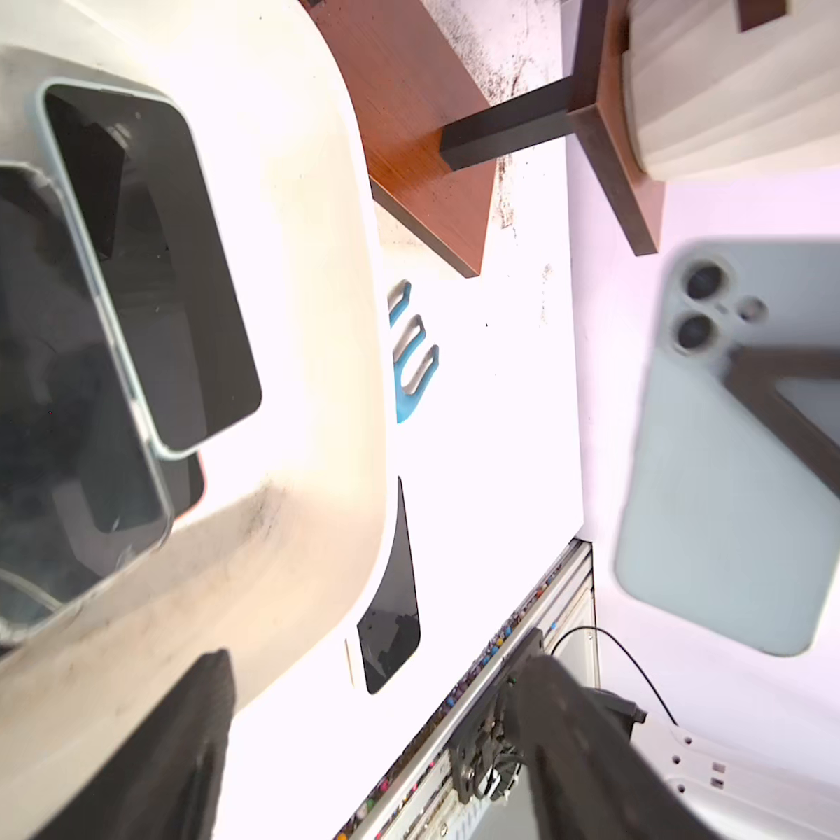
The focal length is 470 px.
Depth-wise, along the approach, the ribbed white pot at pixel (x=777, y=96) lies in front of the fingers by 8 inches.
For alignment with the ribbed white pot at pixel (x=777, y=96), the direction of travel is right.
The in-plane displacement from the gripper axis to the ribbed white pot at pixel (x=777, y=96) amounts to 7 inches to the right and 4 inches up.
